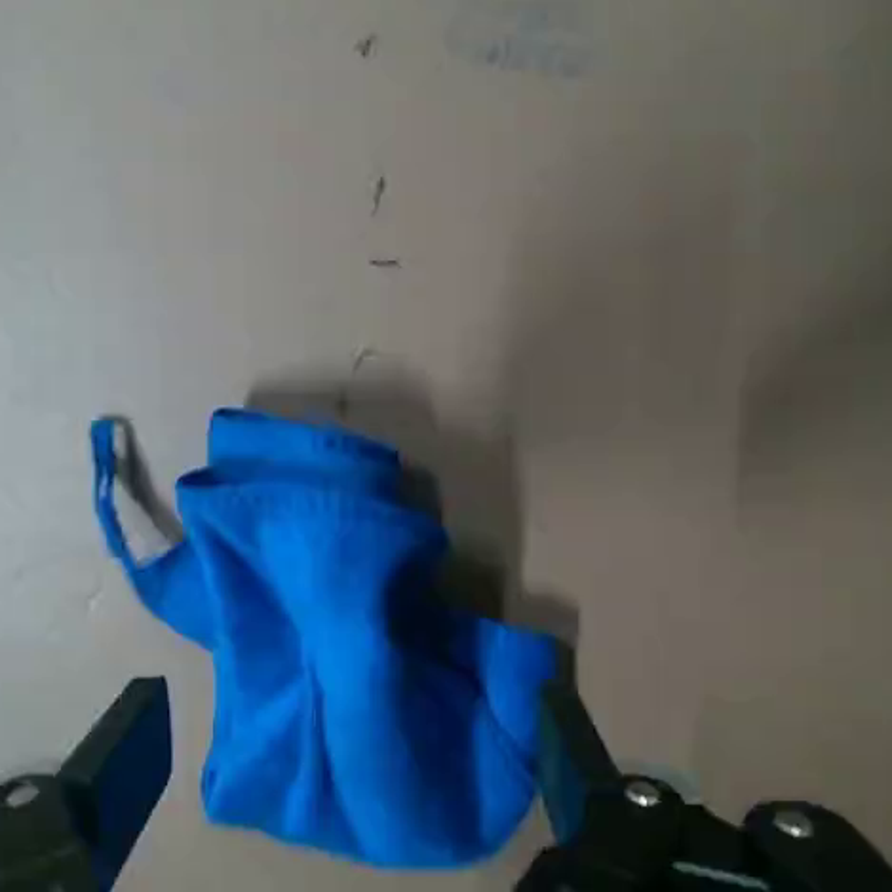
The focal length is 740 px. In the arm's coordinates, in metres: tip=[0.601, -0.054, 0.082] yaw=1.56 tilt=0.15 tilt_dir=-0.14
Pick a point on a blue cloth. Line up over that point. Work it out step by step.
Blue cloth: at (339, 647)
Where the gripper would land: (369, 603)
Offset right in the picture ≈ -0.009 m
Offset up in the picture ≈ -0.015 m
Picture right, in the arm's axes = (cos(yaw), sin(yaw)) = (cos(1.56), sin(1.56)) = (0.011, 1.000)
Picture up, in the arm's axes = (-sin(yaw), cos(yaw)) = (-1.000, 0.011)
Move = offset right · picture right + offset up · picture up = -0.009 · (0.011, 1.000) + (-0.015) · (-1.000, 0.011) = (0.015, -0.009) m
Goal = tip + move = (0.601, -0.054) + (0.015, -0.009) = (0.616, -0.063) m
Distance to move = √(0.015² + (-0.009)²) = 0.017 m
Lined up before moving (within 0.02 m)? 0.017 < 0.02, so yes
